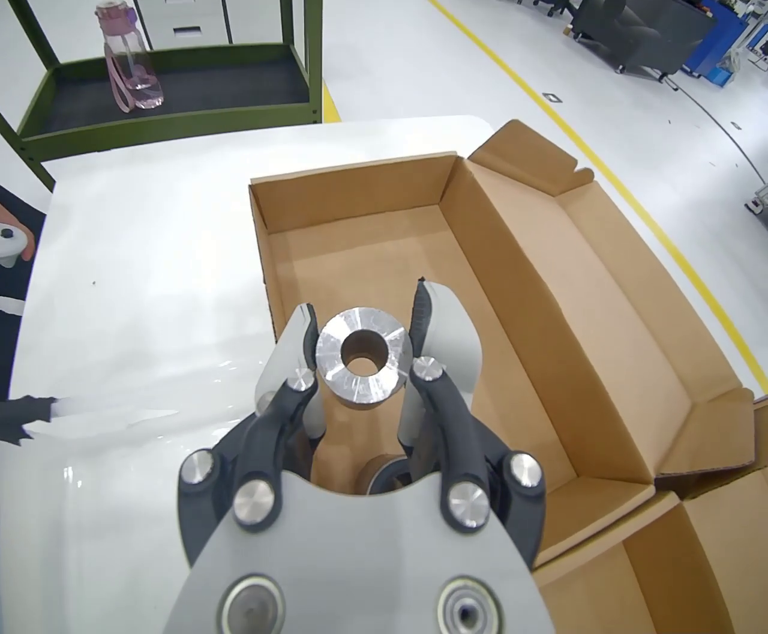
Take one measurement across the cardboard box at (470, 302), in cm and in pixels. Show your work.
Physical size ≈ 32.7 cm
Opposite edges: (367, 164), (627, 512)
Size in the image = √((627 - 367)² + (512 - 164)²) = 434 px
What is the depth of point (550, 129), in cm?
154.2
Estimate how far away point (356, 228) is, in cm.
31.4
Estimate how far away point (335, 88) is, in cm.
150.2
